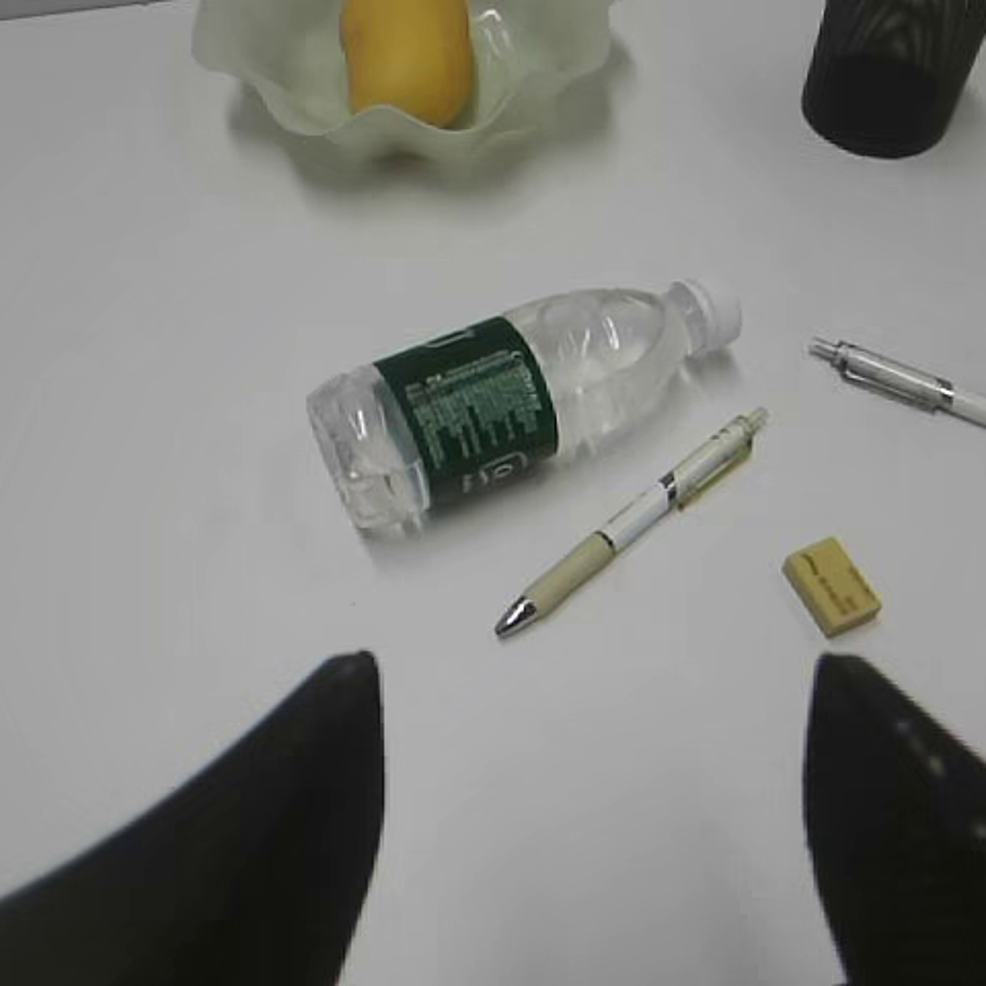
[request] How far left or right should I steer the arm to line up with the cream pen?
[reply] 0.020 metres right.
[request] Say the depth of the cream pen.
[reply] 0.388 metres.
